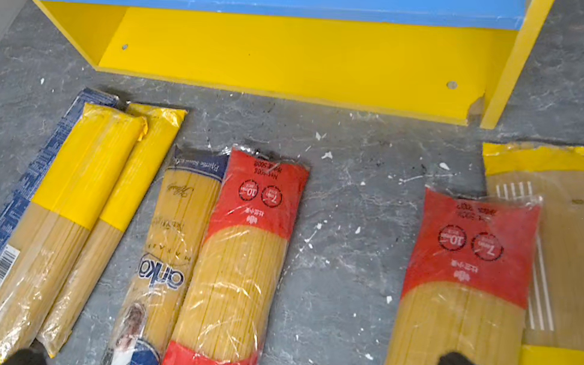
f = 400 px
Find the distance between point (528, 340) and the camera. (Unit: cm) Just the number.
33.6

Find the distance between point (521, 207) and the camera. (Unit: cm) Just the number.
35.3

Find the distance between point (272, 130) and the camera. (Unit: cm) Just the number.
46.0

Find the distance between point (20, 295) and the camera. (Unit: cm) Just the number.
37.7

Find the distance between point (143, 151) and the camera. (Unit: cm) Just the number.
44.7

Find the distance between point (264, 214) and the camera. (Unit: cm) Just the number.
39.1

